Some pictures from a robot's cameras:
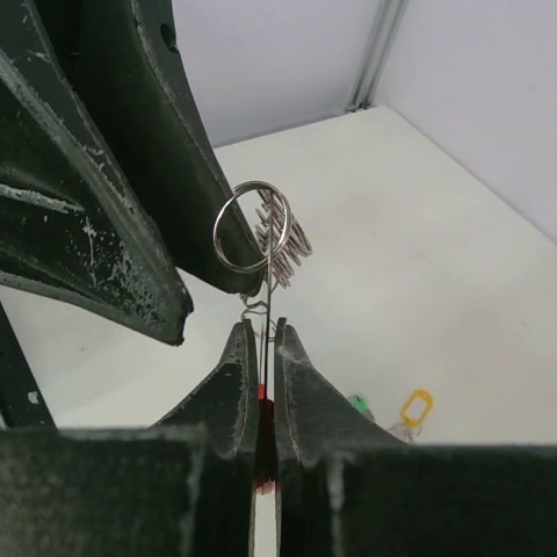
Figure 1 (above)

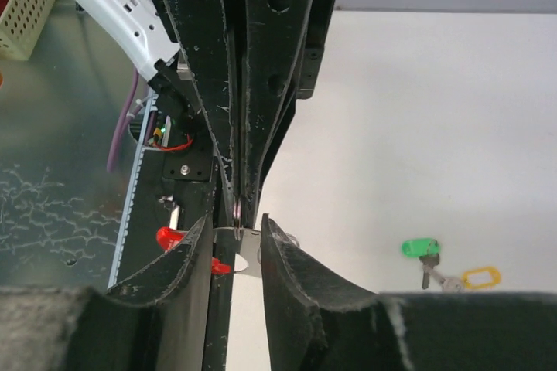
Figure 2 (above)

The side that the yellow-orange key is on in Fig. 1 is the right.
